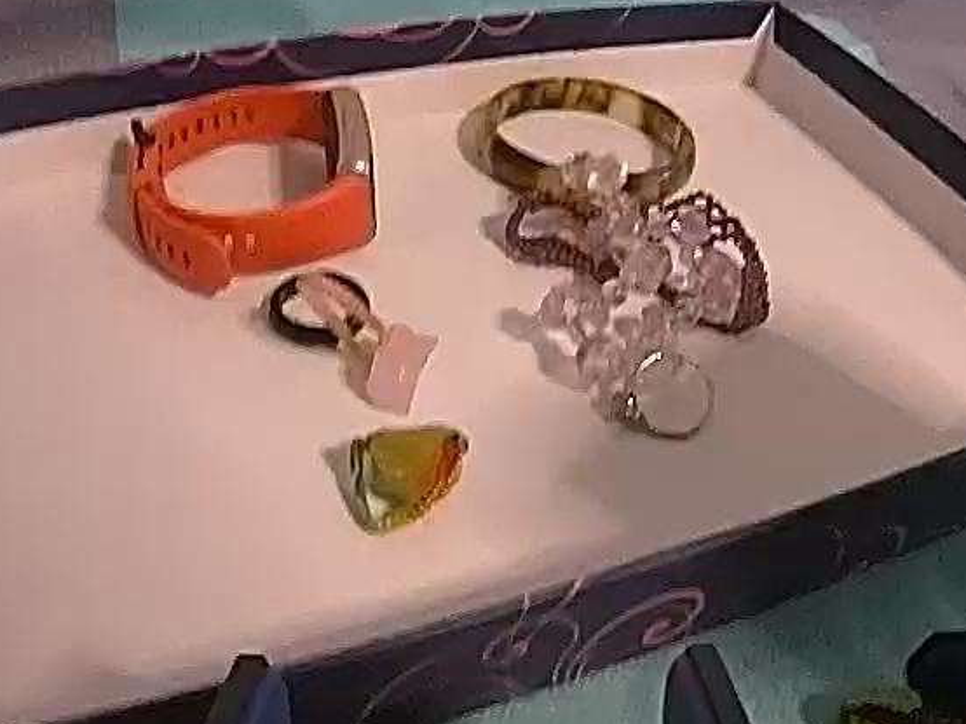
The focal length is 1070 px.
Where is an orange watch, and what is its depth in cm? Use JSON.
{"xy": [204, 253], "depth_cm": 22.9}
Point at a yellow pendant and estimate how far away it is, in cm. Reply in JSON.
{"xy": [408, 466], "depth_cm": 19.4}
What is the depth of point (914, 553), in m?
0.202
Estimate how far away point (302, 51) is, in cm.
27.7
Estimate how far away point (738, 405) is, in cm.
22.8
